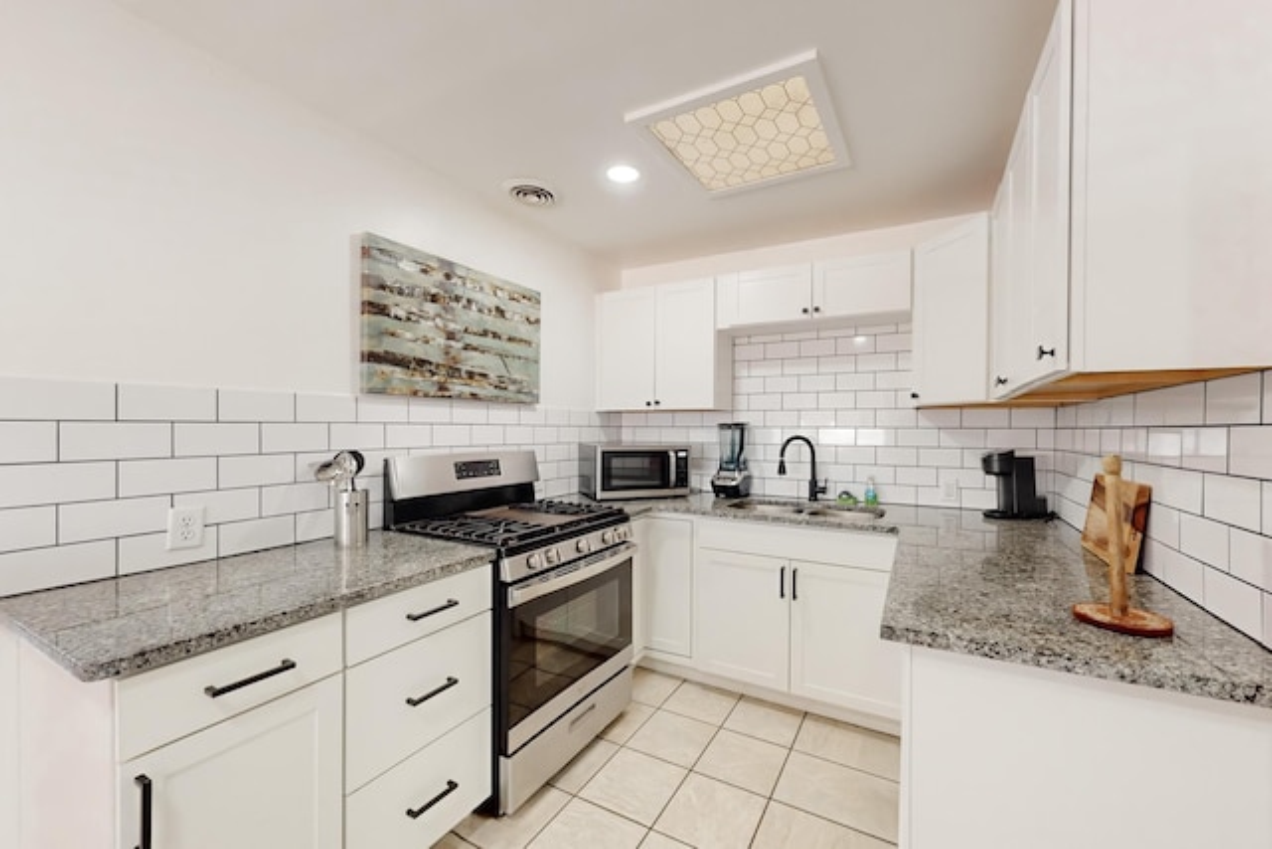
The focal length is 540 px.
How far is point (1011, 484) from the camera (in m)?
2.32
